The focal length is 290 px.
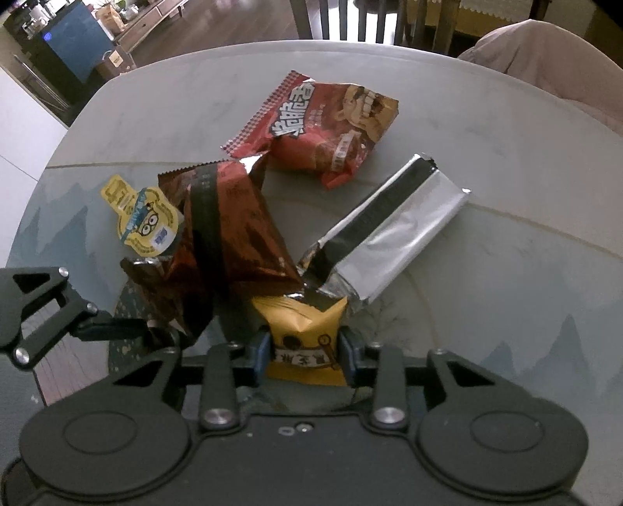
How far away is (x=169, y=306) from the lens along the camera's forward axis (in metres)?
0.167

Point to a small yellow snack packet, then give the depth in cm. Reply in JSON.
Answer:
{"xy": [307, 334], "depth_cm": 12.6}

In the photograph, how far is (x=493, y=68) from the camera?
0.348m

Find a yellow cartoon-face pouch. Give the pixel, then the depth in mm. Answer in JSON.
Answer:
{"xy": [146, 215], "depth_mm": 214}

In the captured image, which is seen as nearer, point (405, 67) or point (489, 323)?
point (489, 323)

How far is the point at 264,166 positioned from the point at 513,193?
192 mm

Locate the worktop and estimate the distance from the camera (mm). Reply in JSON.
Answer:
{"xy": [162, 101], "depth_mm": 274}

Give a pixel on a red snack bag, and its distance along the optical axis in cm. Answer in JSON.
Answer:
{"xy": [331, 129], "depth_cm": 18.3}

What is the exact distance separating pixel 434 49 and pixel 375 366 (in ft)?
2.429

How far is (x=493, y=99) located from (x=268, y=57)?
24.5cm

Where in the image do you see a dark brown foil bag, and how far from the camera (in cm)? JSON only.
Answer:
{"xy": [230, 234], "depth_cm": 15.6}

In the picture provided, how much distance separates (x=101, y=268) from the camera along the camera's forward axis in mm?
223

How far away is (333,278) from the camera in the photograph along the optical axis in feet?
0.552

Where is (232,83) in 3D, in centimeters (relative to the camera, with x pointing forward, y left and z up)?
(25.9, 7.8, 19.4)

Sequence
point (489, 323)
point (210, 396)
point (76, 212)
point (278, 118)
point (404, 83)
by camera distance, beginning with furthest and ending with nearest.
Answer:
point (76, 212) > point (404, 83) > point (278, 118) > point (489, 323) > point (210, 396)

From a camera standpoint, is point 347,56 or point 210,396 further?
point 347,56

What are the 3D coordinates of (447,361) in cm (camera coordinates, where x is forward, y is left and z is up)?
(7.9, -4.4, -3.0)

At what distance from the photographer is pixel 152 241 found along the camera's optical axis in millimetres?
206

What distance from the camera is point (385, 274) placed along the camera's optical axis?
6.50 inches

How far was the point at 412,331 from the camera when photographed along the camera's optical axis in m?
0.171

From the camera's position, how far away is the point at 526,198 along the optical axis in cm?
17.9

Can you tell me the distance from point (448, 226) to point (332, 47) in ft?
0.773
